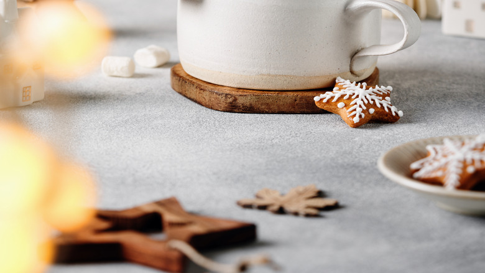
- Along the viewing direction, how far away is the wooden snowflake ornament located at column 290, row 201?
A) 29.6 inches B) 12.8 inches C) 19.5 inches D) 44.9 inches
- B) 12.8 inches
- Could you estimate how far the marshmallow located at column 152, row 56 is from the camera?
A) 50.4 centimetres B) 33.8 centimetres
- A) 50.4 centimetres
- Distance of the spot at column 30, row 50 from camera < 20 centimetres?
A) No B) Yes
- A) No
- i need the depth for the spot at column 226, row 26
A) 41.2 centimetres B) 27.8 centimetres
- A) 41.2 centimetres
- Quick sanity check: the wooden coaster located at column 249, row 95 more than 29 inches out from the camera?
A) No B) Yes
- A) No
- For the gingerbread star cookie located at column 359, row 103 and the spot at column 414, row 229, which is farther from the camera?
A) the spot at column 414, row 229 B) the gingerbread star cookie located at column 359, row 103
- B) the gingerbread star cookie located at column 359, row 103
